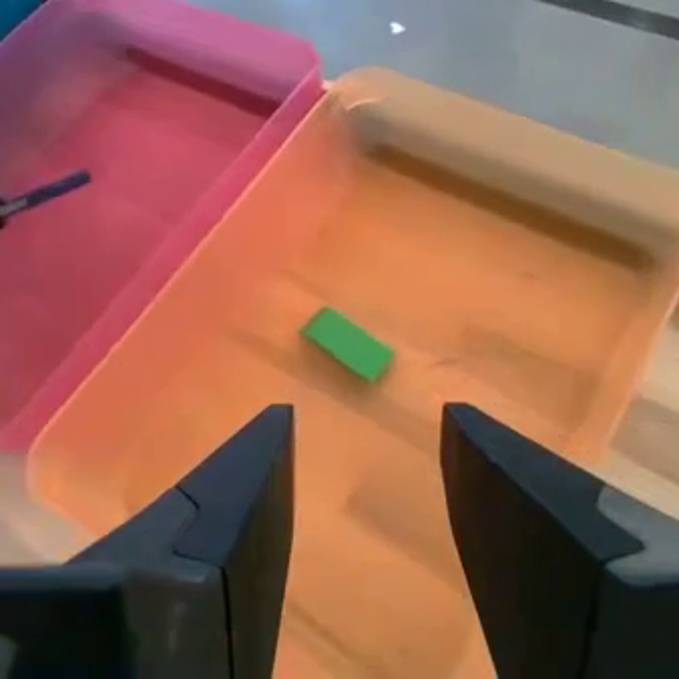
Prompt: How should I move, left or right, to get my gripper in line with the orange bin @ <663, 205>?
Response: Confirmed: right.

